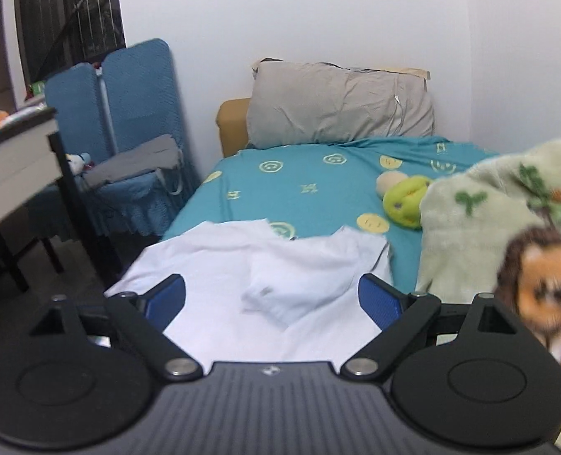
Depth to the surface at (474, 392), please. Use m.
Close to 0.046 m.

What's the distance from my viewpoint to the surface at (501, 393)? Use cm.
About 4.3 cm.

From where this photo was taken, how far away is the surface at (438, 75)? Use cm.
Maybe 104.6 cm.

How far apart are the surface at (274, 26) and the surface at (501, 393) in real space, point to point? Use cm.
About 128.5 cm, straight-line.

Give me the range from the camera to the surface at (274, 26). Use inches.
40.5 in or so.

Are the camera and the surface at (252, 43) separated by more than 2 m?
no

